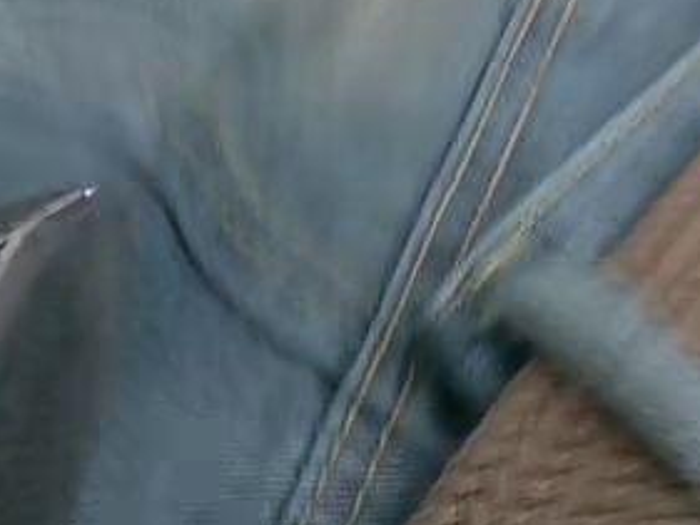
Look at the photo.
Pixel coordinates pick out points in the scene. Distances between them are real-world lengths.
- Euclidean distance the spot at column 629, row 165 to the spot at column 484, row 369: 5 cm.
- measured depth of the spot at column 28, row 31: 16 cm.
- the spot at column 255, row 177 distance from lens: 15 cm.
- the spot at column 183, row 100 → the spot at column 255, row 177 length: 2 cm.
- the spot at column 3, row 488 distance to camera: 7 cm.
